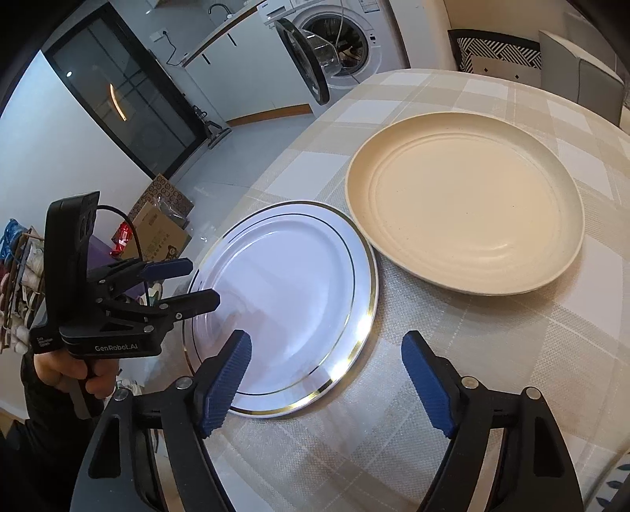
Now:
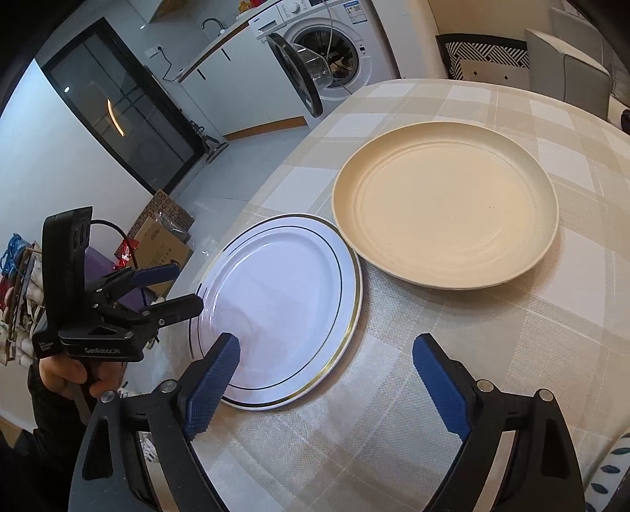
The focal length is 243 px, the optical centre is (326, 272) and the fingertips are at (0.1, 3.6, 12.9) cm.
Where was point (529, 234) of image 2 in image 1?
[554, 239]
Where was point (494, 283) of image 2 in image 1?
[522, 291]
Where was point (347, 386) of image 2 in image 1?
[358, 395]
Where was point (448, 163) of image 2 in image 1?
[468, 156]
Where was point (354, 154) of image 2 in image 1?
[369, 140]
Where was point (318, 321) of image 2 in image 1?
[328, 318]
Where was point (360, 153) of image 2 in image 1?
[375, 140]
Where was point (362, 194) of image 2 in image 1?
[376, 182]
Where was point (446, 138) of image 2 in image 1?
[465, 129]
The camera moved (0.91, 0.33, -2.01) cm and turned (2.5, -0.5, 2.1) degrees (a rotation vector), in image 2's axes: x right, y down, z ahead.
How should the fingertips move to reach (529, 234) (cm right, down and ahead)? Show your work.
Same point in image 1: (554, 239)
Lens distortion: too large to triangulate
Estimated depth ~ 13.3 cm
Right of the camera ~ 15.4 cm
Down from the camera ~ -2.9 cm
Offset = (right, down, depth) - fingertips = (15.4, -2.9, 13.3) - (0.1, 3.6, 12.9) = (15.3, -6.5, 0.4) cm
Is that point where the fingertips would close? no
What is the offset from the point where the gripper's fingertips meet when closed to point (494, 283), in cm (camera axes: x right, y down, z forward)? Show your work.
Same point in image 1: (522, 291)
Lens distortion: too large to triangulate
Estimated depth ~ 11.7 cm
Right of the camera ~ 9.9 cm
Down from the camera ~ 0.6 cm
Offset = (right, down, depth) - fingertips = (9.9, 0.6, 11.7) - (0.1, 3.6, 12.9) = (9.8, -3.0, -1.2) cm
Is that point where the fingertips would close? no
